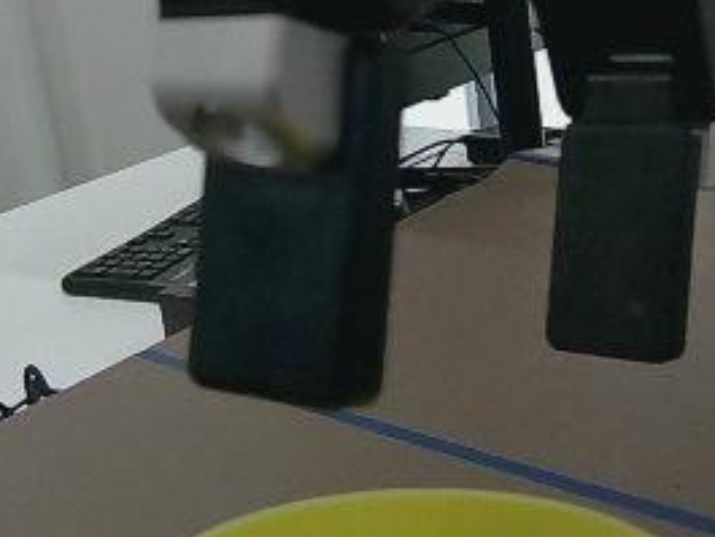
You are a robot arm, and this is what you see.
less depth (the spot at 52,93 vs the spot at 279,168) - the spot at 279,168
deeper object, the spot at 646,433 vs the spot at 198,87 - the spot at 646,433
viewer distance to the spot at 624,338 - 8.4 inches
the spot at 206,22 z distance from camera - 5.4 inches
dist the spot at 198,87 to the spot at 279,168 - 0.5 inches
